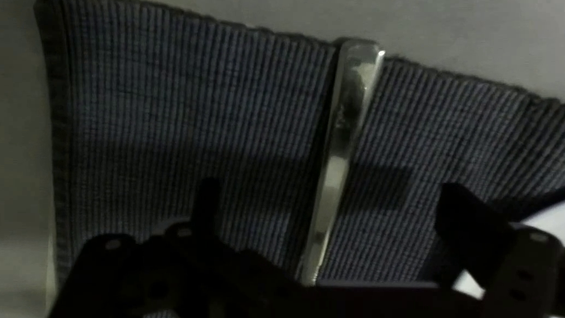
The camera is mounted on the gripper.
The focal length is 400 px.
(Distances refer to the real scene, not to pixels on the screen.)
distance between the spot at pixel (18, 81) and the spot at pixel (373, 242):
17.5 centimeters
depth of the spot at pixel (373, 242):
19.1 centimeters
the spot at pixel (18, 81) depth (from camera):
16.8 centimeters
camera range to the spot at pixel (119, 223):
19.3 centimeters
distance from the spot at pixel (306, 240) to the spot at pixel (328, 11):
10.2 centimeters
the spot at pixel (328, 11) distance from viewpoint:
15.0 centimeters
